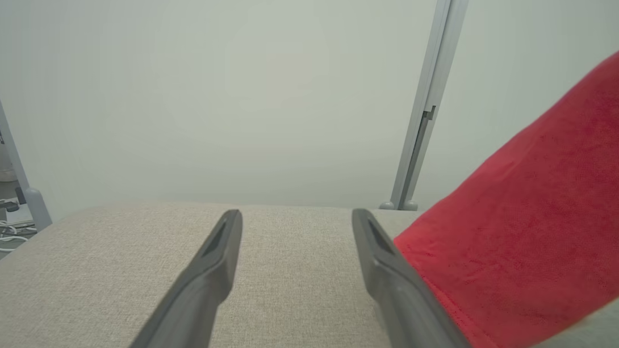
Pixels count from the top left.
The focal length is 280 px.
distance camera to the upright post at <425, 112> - 28 inches
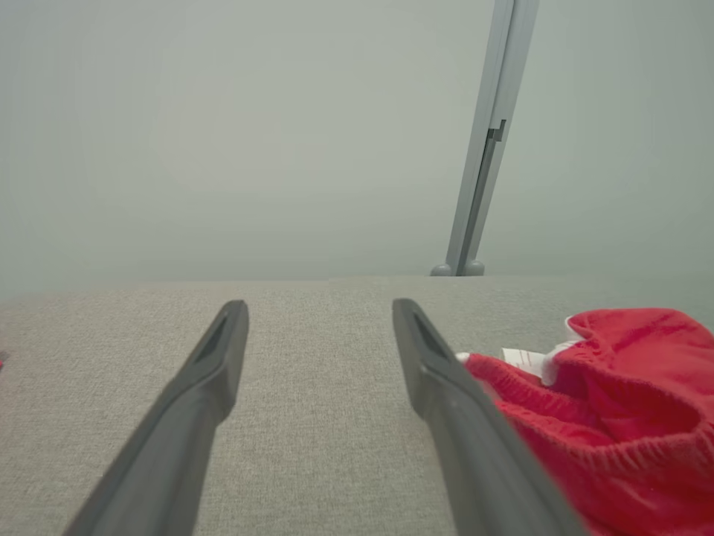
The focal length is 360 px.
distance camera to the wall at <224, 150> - 23 inches
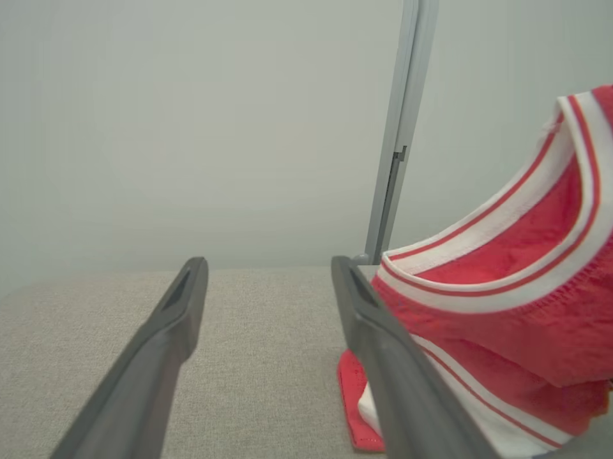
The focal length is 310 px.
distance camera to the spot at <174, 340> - 3 inches
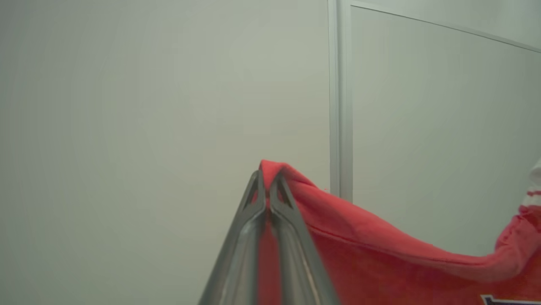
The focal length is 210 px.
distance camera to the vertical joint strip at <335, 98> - 22 inches
